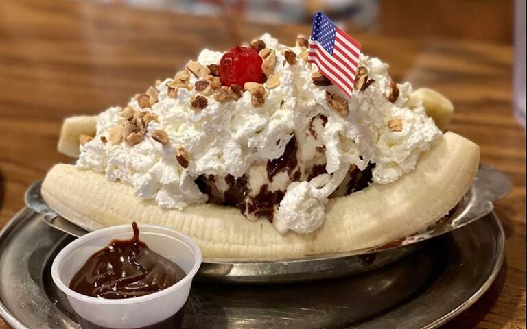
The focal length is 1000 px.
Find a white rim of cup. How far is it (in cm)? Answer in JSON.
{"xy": [123, 300], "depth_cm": 38.9}
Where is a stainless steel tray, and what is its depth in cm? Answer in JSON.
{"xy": [324, 264], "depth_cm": 43.9}
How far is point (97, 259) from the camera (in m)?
0.412
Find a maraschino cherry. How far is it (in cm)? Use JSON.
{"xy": [241, 66], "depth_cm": 43.9}
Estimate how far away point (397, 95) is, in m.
0.465
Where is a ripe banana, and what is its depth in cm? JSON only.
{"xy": [261, 235], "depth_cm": 43.9}
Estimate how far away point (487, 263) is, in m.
0.458
